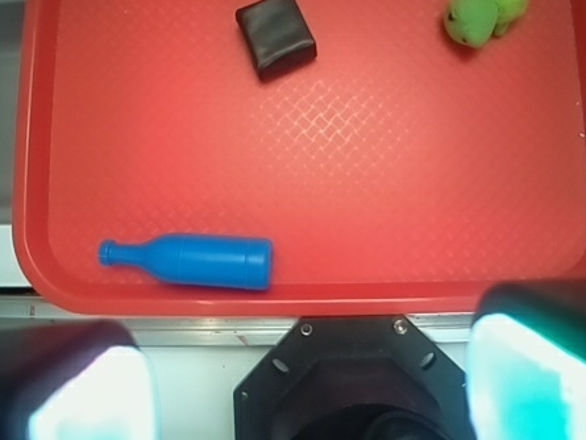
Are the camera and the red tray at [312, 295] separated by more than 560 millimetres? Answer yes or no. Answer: No.
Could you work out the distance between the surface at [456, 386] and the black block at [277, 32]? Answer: 251 millimetres.
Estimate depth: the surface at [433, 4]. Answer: 299 millimetres.
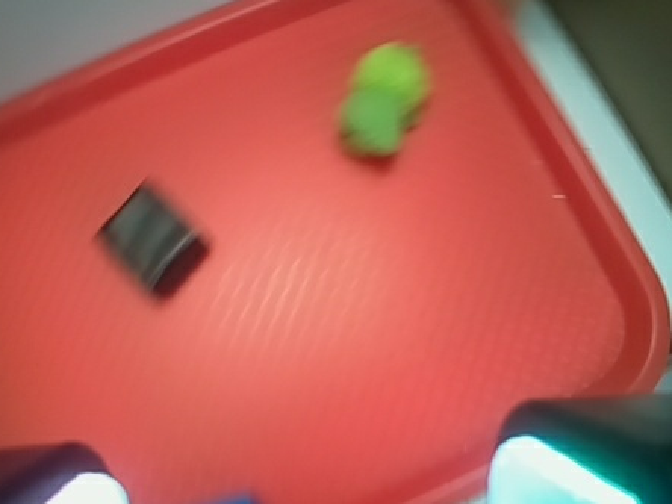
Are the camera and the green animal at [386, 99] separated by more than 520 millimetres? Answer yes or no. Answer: No.
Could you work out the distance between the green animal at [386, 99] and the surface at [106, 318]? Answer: 193 millimetres.
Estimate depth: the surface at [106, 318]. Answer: 268 millimetres.
